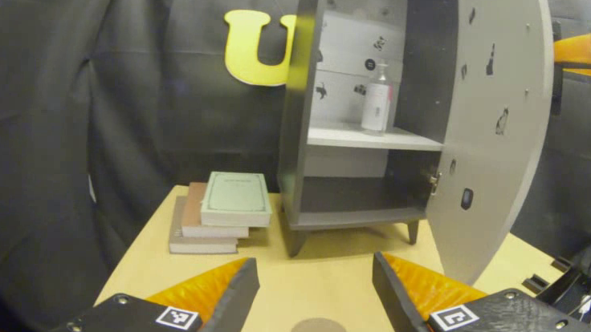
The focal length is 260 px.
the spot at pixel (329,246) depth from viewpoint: 67.5 cm
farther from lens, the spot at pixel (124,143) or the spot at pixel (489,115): the spot at pixel (124,143)
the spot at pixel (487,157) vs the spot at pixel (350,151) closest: the spot at pixel (487,157)
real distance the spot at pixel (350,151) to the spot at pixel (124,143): 82.5 cm
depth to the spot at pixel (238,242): 65.1 cm
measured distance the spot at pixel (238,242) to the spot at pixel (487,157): 61.6 cm
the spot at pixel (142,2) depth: 63.7 cm
